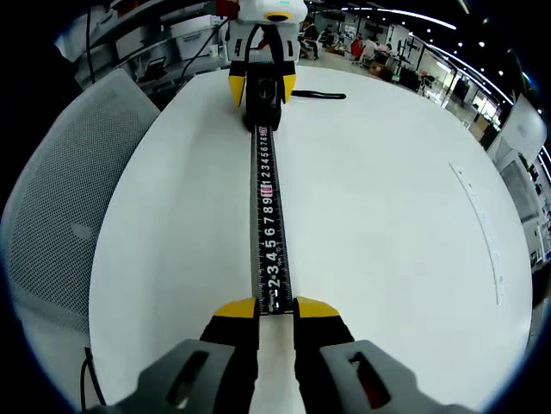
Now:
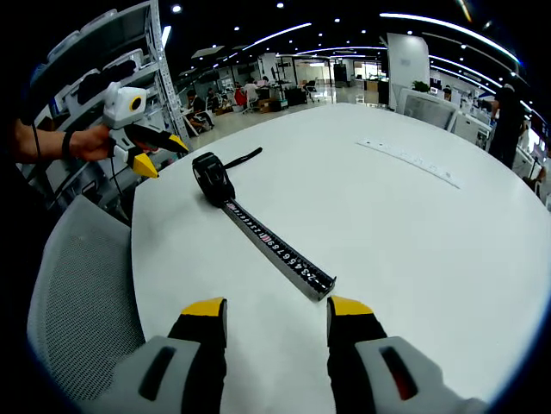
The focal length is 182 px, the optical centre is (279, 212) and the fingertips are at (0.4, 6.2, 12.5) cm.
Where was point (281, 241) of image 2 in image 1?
[279, 208]
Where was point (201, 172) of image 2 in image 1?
[251, 79]
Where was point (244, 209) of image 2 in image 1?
[274, 145]
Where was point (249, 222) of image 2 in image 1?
[265, 160]
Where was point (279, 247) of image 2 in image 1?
[271, 212]
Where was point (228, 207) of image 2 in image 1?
[258, 134]
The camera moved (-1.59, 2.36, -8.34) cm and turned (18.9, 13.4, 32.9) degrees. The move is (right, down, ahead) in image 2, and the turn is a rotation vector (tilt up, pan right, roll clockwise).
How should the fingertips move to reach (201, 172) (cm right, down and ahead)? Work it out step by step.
In image 1: (251, 79)
Lens distortion: too large to triangulate
Estimated depth ≈ 28.8 cm
Right of the camera ≈ -13.4 cm
Down from the camera ≈ -7.0 cm
From the fingertips = (right, down, depth) − fingertips = (-13.4, -7.0, 28.8) − (0.4, 6.2, 12.5) = (-13.8, -13.2, 16.3) cm
Between the fingers? no
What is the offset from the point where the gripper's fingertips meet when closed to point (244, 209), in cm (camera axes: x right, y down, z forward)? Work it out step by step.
In image 1: (274, 145)
Lens distortion: small
Corrected for the turn = (274, 145) rotated by (-18.9, -13.4, -32.9) degrees = (215, 228)
Disparity in x = 215 − 244 = -29 px
Pixels from centre = 215 − 279 = -64 px
Depth = (focal length × move right − pixels from centre × move ahead) ÷ disparity = (182 × (-1.59) − (-64) × (-8.34)) ÷ (-29) = (-289.38 − 533.76) ÷ (-29) = -823.14 ÷ (-29) = 28.4 cm
Right of the camera = (x − centre x) × depth ÷ focal length = (244 − 279) × 28.4 ÷ 182 = -5.5 cm
Down from the camera = (y − centre y) × depth ÷ focal length = (209 − 212) × 28.4 ÷ 182 = -0.5 cm
From the fingertips = (right, down, depth) − fingertips = (-5.5, -0.5, 28.4) − (0.4, 6.2, 12.5) = (-5.9, -6.7, 15.9) cm
Between the fingers? no
